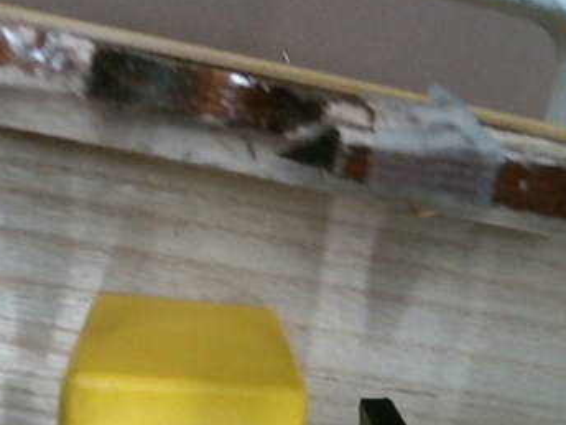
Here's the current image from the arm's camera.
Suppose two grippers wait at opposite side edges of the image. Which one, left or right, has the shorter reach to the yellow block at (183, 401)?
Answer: left
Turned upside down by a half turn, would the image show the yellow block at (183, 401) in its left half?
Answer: no
